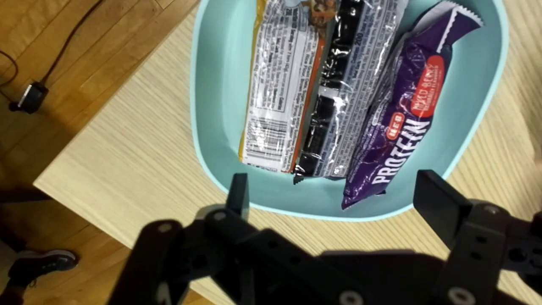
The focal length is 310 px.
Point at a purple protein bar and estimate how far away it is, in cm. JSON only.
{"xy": [399, 127], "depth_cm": 20.0}
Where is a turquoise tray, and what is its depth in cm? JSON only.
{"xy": [194, 106], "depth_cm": 20.3}
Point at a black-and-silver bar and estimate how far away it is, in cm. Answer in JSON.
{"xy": [355, 97], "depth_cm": 20.3}
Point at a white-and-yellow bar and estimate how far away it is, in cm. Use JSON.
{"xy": [275, 89], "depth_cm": 19.9}
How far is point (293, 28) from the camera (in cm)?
18.1
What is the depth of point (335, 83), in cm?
19.9
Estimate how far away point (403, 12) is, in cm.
18.0
